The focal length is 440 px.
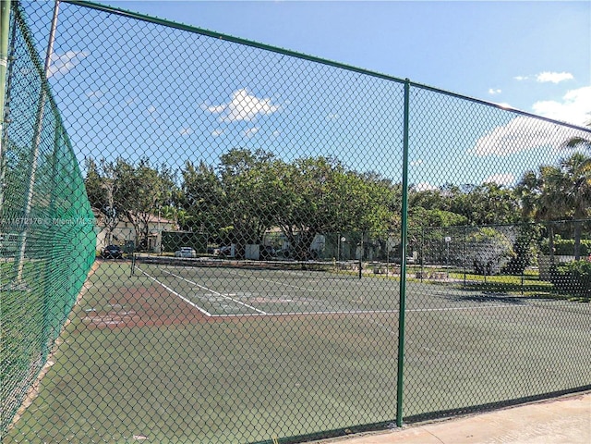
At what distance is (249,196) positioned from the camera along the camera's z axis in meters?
3.90

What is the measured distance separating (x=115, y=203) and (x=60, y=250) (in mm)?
1446

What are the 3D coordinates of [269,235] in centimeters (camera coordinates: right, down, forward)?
(-30, 15, 492)

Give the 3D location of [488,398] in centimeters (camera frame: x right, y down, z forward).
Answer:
(214, 195, 486)

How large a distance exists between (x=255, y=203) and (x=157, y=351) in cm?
394

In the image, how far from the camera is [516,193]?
93.7 feet

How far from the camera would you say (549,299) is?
26.1 ft

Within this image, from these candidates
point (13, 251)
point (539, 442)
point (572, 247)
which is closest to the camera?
point (13, 251)

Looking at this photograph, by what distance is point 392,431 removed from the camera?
3.82 m

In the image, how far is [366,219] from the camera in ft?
42.8

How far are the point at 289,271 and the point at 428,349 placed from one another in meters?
2.70

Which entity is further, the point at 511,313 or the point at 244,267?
the point at 511,313

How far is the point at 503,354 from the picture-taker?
714 centimetres

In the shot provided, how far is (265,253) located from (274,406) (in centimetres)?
165

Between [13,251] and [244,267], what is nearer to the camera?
[13,251]

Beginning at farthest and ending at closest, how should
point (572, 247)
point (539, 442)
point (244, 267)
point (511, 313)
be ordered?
point (511, 313) > point (572, 247) > point (244, 267) > point (539, 442)

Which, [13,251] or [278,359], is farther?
[278,359]

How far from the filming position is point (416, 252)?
18125mm

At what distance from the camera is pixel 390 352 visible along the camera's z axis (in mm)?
7086

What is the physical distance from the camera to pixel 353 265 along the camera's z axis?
621 inches

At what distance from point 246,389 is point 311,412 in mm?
982

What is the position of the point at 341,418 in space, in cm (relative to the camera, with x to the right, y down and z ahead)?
(44, 188, 419)

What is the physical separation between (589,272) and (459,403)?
3.90 meters
